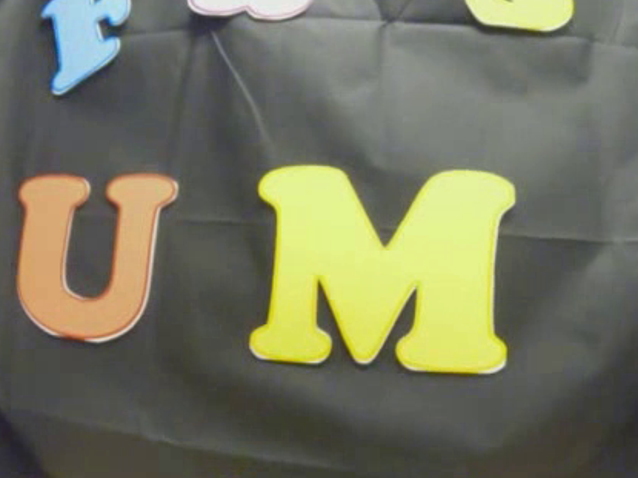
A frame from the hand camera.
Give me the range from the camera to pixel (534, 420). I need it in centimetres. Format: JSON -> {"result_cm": 58.3}
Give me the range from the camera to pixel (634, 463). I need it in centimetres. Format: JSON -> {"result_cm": 55.2}
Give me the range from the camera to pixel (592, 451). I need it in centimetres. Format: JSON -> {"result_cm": 56.5}
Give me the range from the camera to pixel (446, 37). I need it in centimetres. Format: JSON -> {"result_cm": 72.8}
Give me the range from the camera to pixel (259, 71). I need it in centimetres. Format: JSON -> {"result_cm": 75.0}
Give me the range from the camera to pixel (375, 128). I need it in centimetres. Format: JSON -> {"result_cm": 70.8}
